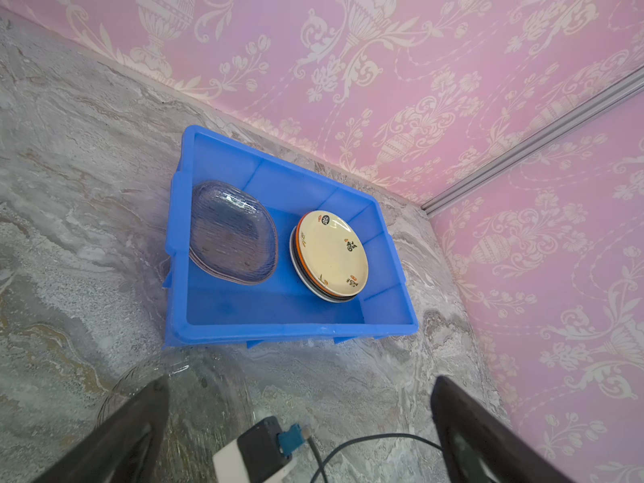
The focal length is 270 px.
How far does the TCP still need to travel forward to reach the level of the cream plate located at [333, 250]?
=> about 36.7cm
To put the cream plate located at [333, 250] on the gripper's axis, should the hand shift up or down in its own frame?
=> down
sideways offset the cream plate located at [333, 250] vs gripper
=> 6.1cm right
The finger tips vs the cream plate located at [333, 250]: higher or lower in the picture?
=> lower
